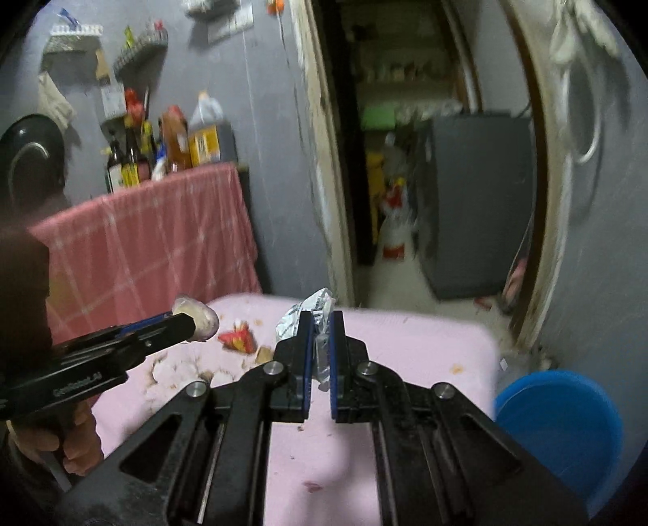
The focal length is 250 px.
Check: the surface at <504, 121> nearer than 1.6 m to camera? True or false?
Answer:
True.
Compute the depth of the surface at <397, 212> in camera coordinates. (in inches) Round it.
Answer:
59 in.
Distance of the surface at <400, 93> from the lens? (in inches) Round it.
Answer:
59 in.
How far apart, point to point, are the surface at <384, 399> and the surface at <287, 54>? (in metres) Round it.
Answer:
0.76 m.
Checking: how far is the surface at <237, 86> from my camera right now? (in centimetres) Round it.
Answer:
58 cm.
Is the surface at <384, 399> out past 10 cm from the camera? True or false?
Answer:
False.
